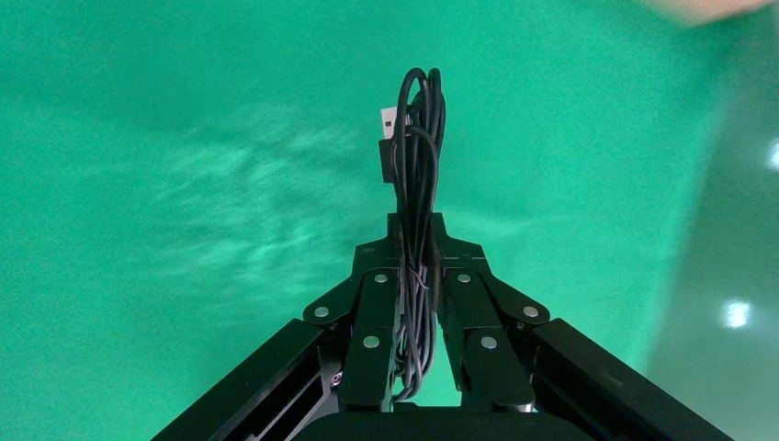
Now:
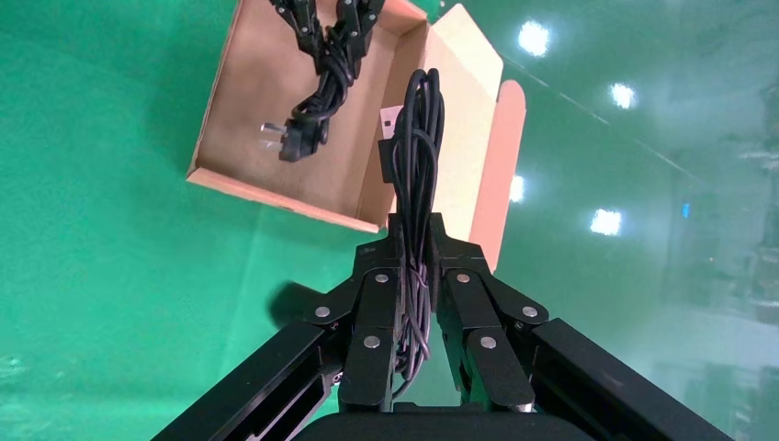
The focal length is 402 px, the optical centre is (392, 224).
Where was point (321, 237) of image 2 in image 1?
[644, 25]
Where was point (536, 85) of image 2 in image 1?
out of view
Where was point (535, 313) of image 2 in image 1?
on the gripper
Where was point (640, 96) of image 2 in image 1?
out of view
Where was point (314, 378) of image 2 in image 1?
on the gripper
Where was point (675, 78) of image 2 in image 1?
out of view
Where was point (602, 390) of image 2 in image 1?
on the gripper
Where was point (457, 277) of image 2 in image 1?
on the gripper
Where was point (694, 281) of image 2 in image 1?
out of view
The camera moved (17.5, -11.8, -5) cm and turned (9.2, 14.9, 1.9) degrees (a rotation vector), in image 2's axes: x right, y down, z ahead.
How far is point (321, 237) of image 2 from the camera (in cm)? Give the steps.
In image 1: (644, 25)
Lens distortion: small
Without the rotation = (644, 25) rotated by (-9.2, -14.9, -1.9) degrees = (502, 111)
Parallax in x = 502 - 321 = 181 px
Pixels from centre = 502 - 392 = 110 px
Depth = (focal length · move right - pixels from centre · move ahead) / parallax = (402 · 17.5 - 110 · (-5)) / 181 = (7035 - (-550)) / 181 = 7585 / 181 = 41.9 cm
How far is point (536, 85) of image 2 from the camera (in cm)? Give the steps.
In image 1: out of view, so can't triangulate
Estimated depth ≈ 59.5 cm
